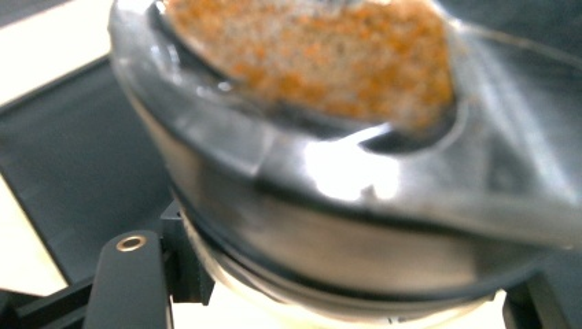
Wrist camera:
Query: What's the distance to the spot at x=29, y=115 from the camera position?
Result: about 24.6 centimetres
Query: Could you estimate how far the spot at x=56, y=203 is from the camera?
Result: about 20.5 centimetres
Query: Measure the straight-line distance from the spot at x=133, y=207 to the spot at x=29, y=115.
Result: about 13.7 centimetres
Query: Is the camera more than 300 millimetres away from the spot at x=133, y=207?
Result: no
